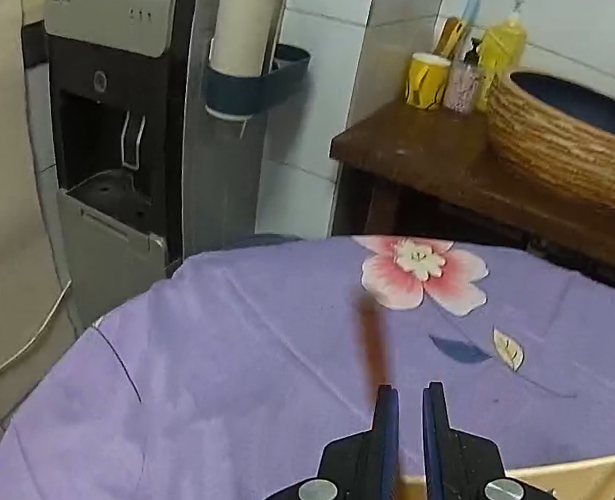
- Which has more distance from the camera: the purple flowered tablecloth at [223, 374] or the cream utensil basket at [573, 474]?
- the purple flowered tablecloth
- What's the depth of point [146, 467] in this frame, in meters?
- roughly 0.31m
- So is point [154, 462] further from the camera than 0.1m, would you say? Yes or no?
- yes
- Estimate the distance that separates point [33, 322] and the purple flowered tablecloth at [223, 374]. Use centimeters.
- roughly 78cm
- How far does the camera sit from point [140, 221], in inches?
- roughly 32in
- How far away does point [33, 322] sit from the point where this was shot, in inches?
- roughly 37in
